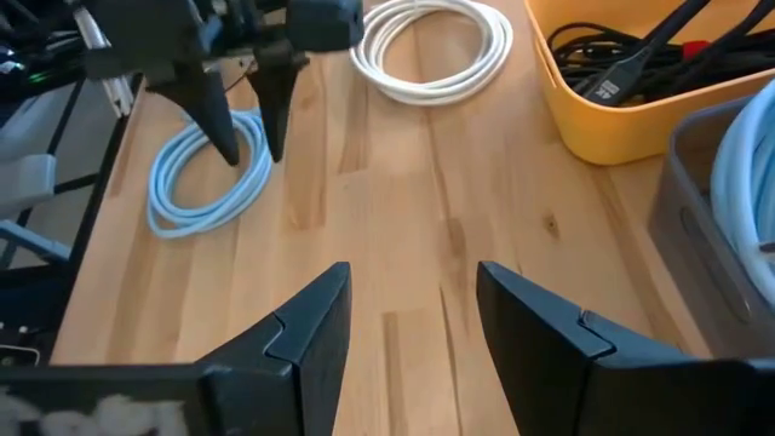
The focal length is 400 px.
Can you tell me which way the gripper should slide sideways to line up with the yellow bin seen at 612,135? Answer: right
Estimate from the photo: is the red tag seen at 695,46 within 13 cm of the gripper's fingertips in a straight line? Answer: no
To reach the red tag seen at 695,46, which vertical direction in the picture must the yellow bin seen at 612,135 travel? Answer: up
